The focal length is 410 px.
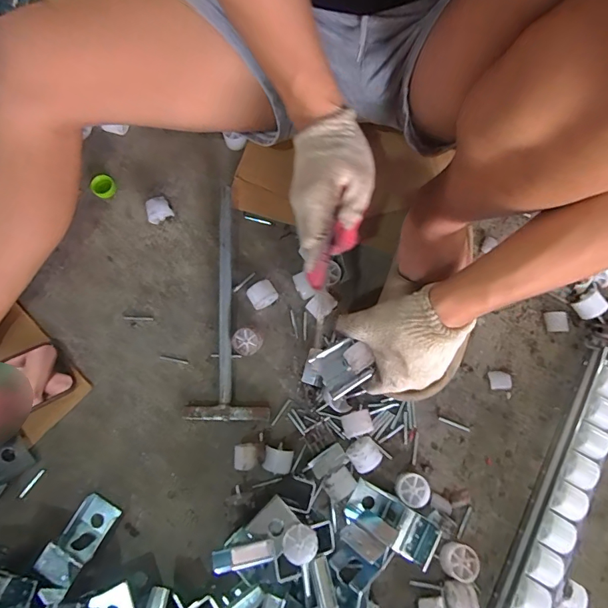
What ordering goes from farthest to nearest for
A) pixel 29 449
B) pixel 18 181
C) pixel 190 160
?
pixel 190 160, pixel 29 449, pixel 18 181

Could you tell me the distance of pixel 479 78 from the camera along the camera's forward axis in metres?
0.27

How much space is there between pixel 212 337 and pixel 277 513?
0.720 feet

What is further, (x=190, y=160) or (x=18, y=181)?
(x=190, y=160)

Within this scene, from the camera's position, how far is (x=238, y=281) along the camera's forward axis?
550mm

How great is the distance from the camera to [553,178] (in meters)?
0.27

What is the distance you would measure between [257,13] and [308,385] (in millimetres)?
392

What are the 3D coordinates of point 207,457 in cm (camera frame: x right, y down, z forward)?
(-11.8, 18.7, 50.7)

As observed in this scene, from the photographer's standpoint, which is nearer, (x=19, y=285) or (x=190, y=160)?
(x=19, y=285)

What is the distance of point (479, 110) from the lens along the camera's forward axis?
27.2cm

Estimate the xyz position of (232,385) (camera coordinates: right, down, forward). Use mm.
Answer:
(-89, 102, 518)

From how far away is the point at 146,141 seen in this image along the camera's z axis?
0.59 m

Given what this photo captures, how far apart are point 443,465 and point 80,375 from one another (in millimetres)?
461

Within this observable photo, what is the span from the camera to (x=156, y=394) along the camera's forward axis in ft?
1.70

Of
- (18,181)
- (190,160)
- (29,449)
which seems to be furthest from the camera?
(190,160)

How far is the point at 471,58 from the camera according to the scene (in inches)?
10.76

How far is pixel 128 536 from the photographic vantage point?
1.586 ft

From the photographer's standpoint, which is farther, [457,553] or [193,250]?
[193,250]

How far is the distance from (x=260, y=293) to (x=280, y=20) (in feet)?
0.94

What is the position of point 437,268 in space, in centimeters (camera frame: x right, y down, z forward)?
(15.1, -4.0, 46.5)

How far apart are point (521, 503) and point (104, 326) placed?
1.830 feet

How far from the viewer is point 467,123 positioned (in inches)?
11.63

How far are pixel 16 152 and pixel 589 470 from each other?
71.3cm
